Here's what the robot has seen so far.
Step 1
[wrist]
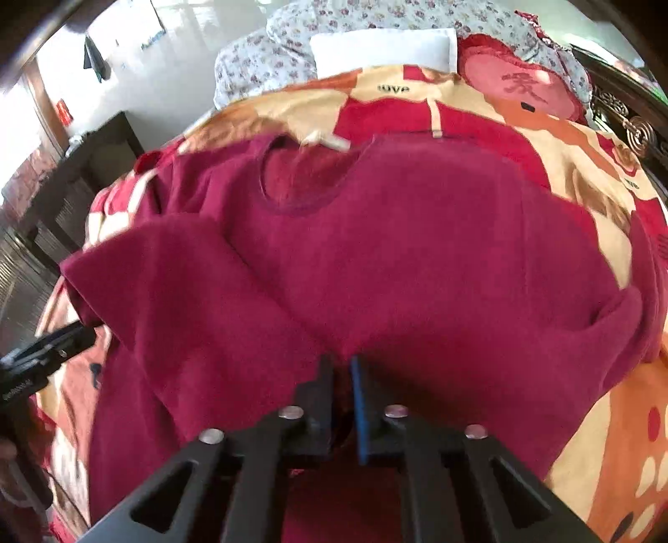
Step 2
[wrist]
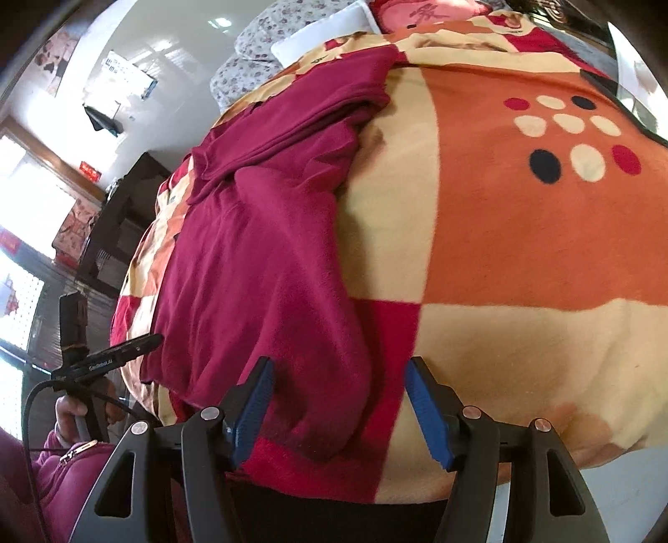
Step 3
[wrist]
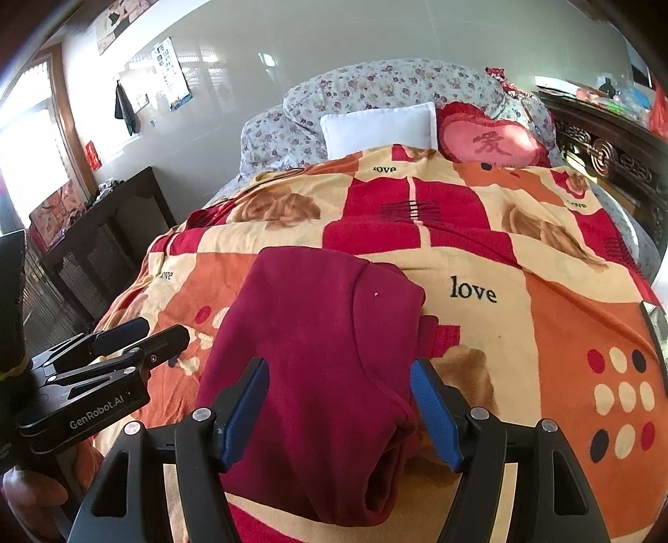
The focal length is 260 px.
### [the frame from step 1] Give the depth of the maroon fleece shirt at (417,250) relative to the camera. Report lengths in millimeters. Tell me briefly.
Estimated at 130mm.

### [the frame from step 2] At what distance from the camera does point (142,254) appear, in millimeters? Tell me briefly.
Approximately 464mm.

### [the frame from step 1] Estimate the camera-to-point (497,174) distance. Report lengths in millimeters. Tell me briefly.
127mm from the camera.

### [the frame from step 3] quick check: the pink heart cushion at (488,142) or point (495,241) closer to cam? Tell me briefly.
Point (495,241) is closest.

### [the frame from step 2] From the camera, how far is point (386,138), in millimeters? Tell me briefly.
Depth: 205mm.

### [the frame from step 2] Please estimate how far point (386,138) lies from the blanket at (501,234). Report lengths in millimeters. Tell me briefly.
Roughly 145mm.

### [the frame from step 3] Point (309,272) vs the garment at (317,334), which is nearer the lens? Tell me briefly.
The nearer one is the garment at (317,334).

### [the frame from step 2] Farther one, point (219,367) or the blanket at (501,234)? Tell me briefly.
That's point (219,367).

